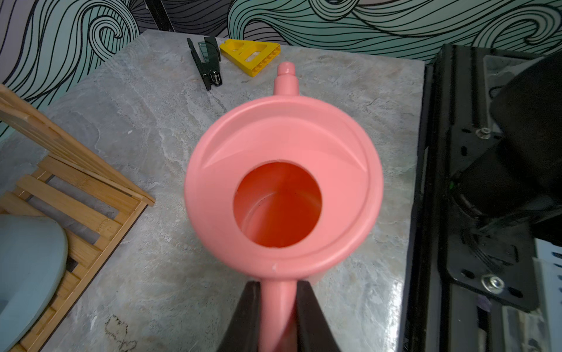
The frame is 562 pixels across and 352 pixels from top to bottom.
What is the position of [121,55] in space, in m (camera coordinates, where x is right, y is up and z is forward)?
(-0.394, 0.292, 0.497)

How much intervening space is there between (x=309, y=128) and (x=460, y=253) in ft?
0.686

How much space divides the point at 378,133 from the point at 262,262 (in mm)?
285

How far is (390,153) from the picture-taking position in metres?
0.275

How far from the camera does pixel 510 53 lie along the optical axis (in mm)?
345

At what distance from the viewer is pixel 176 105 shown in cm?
37.5

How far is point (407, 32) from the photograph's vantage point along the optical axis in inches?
15.29

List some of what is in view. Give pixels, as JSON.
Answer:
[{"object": "pink watering can", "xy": [282, 185]}]

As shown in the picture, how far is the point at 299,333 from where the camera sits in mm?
60

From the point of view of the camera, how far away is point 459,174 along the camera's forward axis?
0.746 feet

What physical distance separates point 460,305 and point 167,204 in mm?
340

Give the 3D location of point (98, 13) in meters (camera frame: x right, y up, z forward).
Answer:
(-0.416, 0.362, 0.459)

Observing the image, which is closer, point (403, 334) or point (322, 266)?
point (322, 266)

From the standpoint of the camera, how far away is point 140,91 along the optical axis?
410mm

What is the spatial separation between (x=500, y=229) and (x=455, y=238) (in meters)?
0.039

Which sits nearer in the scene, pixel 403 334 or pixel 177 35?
pixel 403 334

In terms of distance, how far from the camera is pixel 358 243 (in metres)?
0.077

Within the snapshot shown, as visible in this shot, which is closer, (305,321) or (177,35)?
(305,321)
